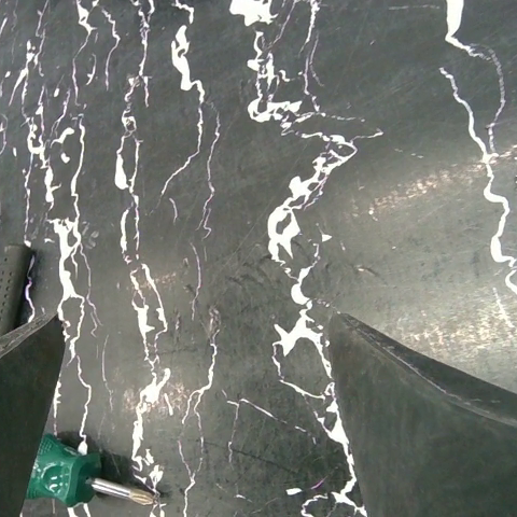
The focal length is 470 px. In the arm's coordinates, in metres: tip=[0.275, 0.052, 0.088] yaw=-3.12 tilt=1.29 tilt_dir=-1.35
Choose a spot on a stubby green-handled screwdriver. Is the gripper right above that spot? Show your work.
Stubby green-handled screwdriver: at (64, 479)
Spot straight below the gripper: (279, 351)
Gap right in the image: about -0.108 m
Gap up in the image: about -0.055 m
Image right, in the arm's axes = (cos(yaw), sin(yaw)) = (cos(-3.12), sin(-3.12)) = (-1.000, -0.022)
Image up, in the arm's axes = (-sin(yaw), cos(yaw)) = (0.022, -1.000)
Move = gap right * image right + gap up * image up = -0.108 * (-1.000, -0.022) + (-0.055) * (0.022, -1.000) = (0.107, 0.057) m
Goal = tip + move = (0.275, 0.052) + (0.107, 0.057) = (0.382, 0.109) m
Distance to move = sqrt(0.107^2 + 0.057^2) = 0.121 m
Lined up (within 0.02 m)? 0.121 >= 0.02, so no
